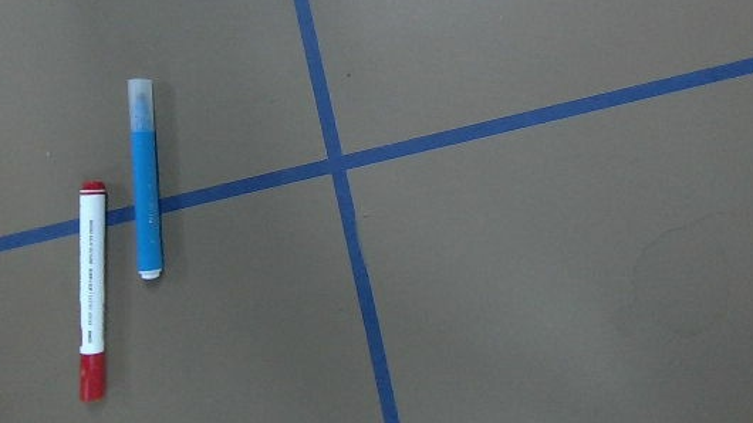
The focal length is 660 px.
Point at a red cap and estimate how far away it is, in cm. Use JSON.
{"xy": [90, 364], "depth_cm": 42.5}
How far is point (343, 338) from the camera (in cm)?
43.2
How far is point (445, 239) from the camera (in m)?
0.432
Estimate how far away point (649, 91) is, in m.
0.429
